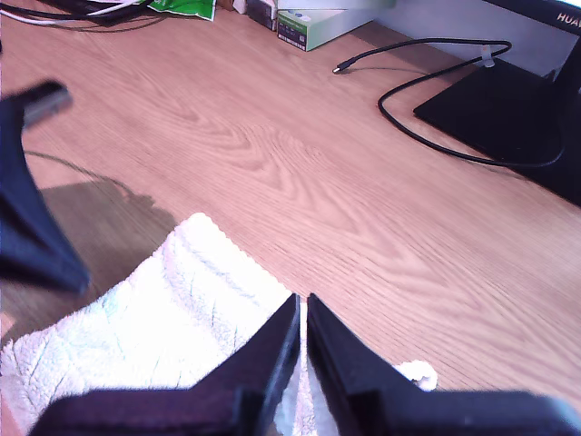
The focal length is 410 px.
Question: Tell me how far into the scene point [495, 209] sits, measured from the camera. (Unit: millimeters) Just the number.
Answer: 332

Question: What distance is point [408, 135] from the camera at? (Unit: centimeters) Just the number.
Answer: 39.2

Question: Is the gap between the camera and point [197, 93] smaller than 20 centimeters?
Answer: No.

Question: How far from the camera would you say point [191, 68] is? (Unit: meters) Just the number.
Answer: 0.448

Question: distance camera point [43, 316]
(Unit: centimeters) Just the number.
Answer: 24.5

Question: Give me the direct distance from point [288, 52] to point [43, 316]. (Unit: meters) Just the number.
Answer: 0.381

